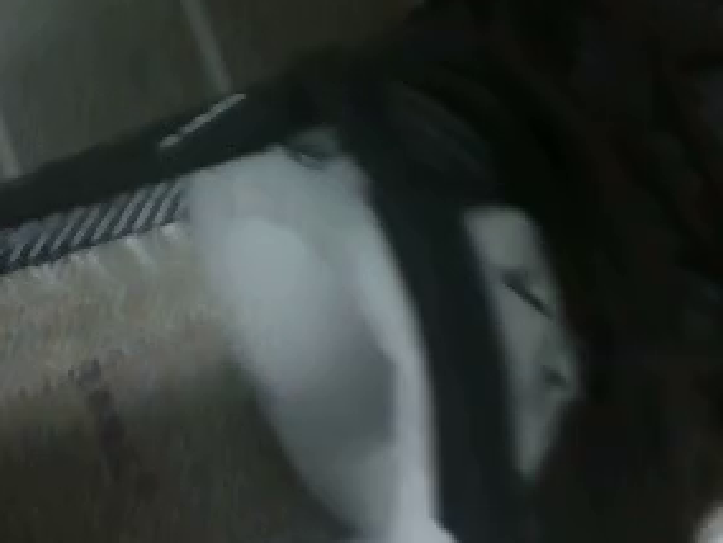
**Question:** The surface at (171, 107) and the surface at (44, 90): distance? [centimetres] No need to be exact. Don't use digits.
**Answer:** Two centimetres.

**Question:** Need depth of the surface at (46, 77) from the camera. [centimetres] No need to be exact. Don't use digits.
**Answer:** Twenty-five centimetres.

**Question:** depth from camera for the surface at (171, 107)
[centimetres] No need to be exact. Don't use digits.
**Answer:** Twenty-six centimetres.

**Question:** Camera distance of the surface at (112, 130)? [centimetres] No need to be exact. Don't use digits.
**Answer:** Twenty-five centimetres.

**Question:** At what distance from the camera does the surface at (156, 74) appear? [centimetres] No need to be exact. Don't use digits.
**Answer:** Twenty-six centimetres.

**Question:** If you stretched a string from the surface at (156, 74) straight to the surface at (46, 77), how long would it be? [centimetres] No need to be exact. Don't use digits.
**Answer:** Two centimetres.

**Question:** distance from camera to the surface at (161, 87)? [centimetres] No need to be exact. Don't use digits.
**Answer:** Twenty-six centimetres.

